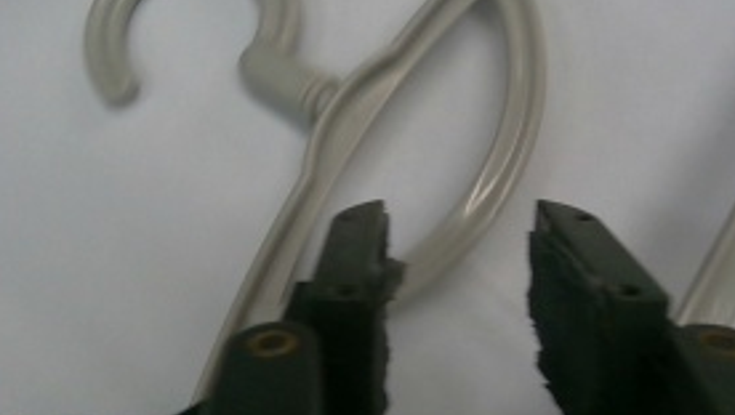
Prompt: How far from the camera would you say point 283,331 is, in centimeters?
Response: 7.3 centimeters

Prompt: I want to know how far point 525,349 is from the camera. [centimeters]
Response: 14.3 centimeters

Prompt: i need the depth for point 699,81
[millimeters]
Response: 151 millimeters

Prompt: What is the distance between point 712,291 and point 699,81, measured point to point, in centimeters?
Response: 5.9 centimeters

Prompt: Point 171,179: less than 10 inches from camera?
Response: Yes

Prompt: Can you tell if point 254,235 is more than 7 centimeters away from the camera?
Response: Yes

